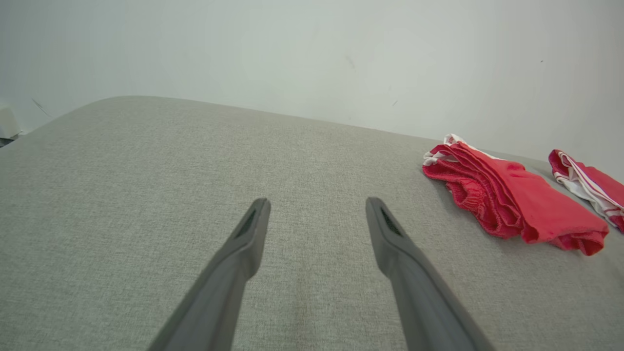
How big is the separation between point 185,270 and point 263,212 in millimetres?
109

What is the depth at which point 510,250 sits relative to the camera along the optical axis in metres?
0.229

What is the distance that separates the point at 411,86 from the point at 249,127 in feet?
1.694

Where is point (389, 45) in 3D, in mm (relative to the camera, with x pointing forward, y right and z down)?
(603, 203, -313)

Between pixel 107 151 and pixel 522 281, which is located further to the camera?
pixel 107 151

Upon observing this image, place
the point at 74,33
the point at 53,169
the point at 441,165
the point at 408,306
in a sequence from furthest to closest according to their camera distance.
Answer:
the point at 74,33 > the point at 441,165 > the point at 53,169 > the point at 408,306

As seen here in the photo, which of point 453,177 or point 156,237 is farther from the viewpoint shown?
point 453,177

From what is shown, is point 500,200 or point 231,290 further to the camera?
point 500,200

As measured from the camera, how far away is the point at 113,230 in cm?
17.5

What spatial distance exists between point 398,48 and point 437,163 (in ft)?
1.438

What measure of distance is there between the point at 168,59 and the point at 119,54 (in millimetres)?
127

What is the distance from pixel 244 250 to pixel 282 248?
11.9 cm

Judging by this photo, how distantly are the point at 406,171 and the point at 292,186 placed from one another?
0.158 metres

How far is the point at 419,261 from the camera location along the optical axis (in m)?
0.069

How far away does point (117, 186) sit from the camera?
210 mm

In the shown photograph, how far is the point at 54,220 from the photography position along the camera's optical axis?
0.174 meters

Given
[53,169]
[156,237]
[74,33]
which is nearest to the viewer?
[156,237]

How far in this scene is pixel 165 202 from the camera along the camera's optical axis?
20.4cm

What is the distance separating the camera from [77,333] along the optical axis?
124 millimetres

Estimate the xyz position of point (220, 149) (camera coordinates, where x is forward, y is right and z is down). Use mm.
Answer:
(284, -106, -22)

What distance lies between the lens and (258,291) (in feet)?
0.526

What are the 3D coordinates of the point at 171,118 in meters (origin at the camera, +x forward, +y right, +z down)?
(0.341, -0.199, -0.071)

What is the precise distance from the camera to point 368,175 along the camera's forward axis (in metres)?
0.286
